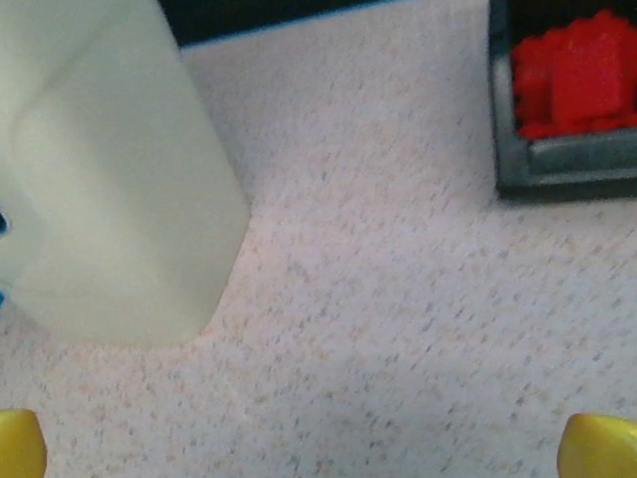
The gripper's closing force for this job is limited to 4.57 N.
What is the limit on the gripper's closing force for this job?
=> 4.57 N
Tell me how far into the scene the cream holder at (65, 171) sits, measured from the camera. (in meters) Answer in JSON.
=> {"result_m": 0.200}
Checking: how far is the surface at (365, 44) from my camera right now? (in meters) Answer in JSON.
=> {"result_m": 0.456}
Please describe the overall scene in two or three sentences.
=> A pale, speckled surface fills most of the view, with a large cream-coloured object standing at the left. A black container holding red pieces is at the upper right, and part of a dark object with a blue edge is visible at the top. Yellow tips, probably those of the gripper, appear in the two lower corners.
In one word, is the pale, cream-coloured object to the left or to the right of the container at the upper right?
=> Left
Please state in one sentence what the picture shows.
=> The picture shows a speckled surface with a cream-coloured object on the left and a black container of red pieces at the upper right, seen between two yellow tips.
